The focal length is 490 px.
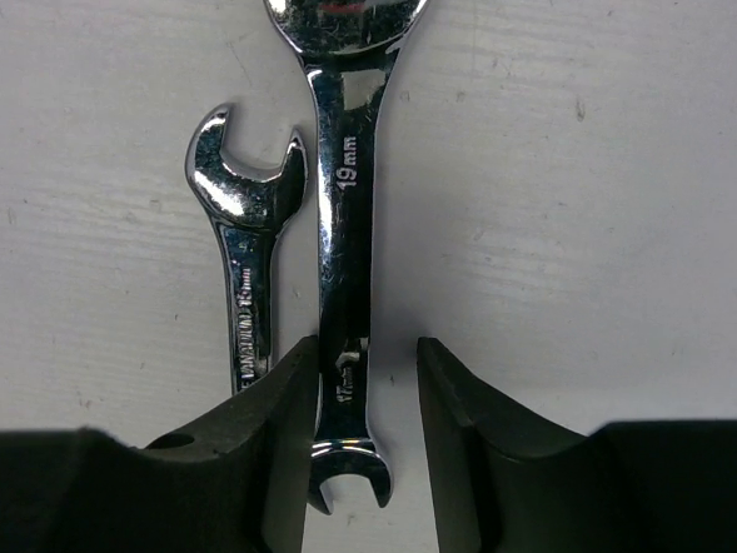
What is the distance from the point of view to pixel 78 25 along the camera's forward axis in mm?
116

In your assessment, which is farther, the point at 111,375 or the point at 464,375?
the point at 111,375

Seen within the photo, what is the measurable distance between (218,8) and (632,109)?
0.338 ft

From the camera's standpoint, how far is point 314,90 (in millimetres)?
118

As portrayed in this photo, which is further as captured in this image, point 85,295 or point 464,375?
point 85,295

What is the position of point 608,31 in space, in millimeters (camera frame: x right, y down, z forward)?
(56, -57, 113)

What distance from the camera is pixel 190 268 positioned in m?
0.14

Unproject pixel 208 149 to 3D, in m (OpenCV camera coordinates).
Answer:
(-0.041, -0.032, 0.125)

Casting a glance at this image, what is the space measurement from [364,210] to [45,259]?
0.09 m

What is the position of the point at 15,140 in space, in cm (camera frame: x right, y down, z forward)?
(-9.2, -3.5, 12.8)

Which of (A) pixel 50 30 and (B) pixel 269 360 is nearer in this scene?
(A) pixel 50 30

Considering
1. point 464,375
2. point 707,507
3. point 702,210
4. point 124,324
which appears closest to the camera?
point 707,507

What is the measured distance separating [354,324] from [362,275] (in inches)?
0.61

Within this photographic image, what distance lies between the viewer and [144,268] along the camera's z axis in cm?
14.3

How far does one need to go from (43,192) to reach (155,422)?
81mm

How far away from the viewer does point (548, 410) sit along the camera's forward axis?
16.1 centimetres

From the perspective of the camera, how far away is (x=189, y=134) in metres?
0.13

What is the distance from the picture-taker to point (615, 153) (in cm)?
12.5

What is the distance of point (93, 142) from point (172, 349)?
0.07 m

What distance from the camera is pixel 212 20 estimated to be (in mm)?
114

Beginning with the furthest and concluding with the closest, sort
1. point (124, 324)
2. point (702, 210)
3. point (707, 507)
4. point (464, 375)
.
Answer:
point (124, 324)
point (702, 210)
point (464, 375)
point (707, 507)

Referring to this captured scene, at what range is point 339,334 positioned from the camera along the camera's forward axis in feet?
0.48
